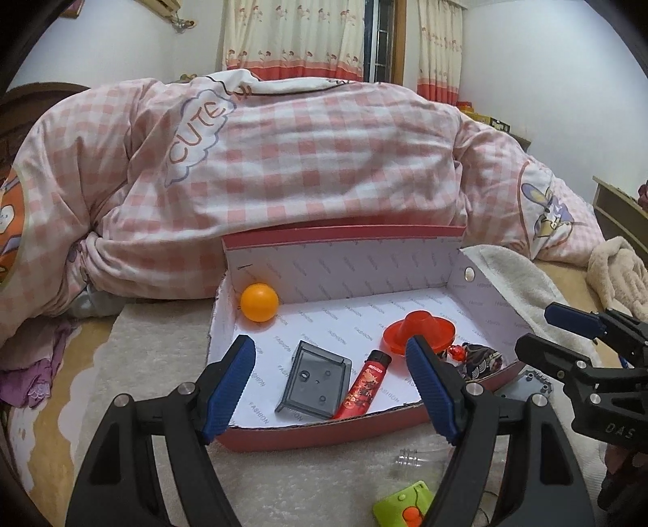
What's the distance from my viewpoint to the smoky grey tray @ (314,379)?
18.7 cm
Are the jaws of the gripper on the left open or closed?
Open
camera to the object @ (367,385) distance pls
17.9 cm
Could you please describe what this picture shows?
Two black grippers with blue pads are positioned near a shallow box of small items, including an orange ball and a red tube, in front of a pink and white checked quilt in a bedroom.
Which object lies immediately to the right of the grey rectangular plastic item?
A red tube with a black cap lies immediately to its right.
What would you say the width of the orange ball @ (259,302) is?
4.1 cm
